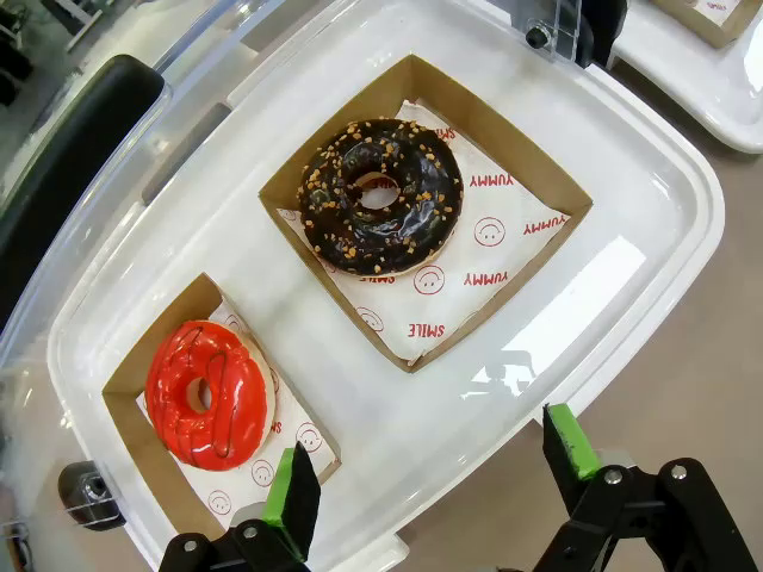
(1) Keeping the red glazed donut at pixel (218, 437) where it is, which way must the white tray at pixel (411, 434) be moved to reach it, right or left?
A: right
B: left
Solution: B
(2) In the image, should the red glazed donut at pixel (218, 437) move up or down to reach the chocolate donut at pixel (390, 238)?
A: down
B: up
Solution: B
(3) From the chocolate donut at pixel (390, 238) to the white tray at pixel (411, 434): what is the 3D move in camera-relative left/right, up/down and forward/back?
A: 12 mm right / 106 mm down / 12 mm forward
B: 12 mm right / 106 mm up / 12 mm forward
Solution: A
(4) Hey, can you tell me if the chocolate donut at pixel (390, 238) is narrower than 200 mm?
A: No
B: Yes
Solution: B
